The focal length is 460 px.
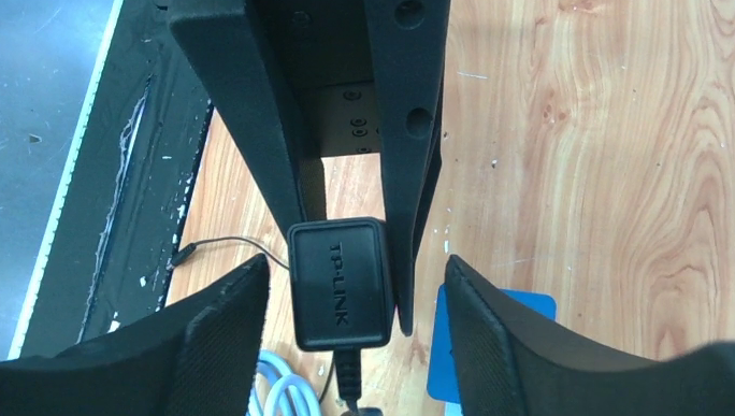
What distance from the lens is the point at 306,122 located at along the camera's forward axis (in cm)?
16.8

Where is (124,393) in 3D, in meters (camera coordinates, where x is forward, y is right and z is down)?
(0.066, -0.035, 0.026)

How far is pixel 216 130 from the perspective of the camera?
0.39m

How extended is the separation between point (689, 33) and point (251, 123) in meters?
0.34

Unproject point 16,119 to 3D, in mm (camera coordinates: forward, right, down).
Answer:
(439, -332, -84)

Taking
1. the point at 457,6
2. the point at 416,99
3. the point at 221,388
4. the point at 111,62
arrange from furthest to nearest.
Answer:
1. the point at 111,62
2. the point at 457,6
3. the point at 416,99
4. the point at 221,388

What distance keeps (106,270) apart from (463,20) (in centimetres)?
35.5

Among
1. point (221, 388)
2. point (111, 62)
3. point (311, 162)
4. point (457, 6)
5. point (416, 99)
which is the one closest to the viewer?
point (221, 388)

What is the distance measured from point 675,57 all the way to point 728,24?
1.66 inches

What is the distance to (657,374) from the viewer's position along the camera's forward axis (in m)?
0.04

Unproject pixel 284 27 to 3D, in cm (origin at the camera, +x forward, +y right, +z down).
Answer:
(12.9, -2.3, -5.1)

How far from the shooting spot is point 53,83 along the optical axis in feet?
1.44

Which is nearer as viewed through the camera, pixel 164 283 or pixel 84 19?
pixel 164 283

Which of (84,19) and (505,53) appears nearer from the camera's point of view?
(505,53)

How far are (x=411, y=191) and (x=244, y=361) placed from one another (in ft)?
0.23

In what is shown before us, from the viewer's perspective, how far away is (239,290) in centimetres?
11.8

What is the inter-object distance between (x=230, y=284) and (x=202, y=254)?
27.3 centimetres

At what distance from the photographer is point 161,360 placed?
7.7 cm

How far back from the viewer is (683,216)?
0.981 ft

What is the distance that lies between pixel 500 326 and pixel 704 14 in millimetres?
356

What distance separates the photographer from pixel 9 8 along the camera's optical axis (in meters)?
0.47

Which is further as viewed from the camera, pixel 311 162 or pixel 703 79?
pixel 703 79

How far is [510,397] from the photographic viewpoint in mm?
78
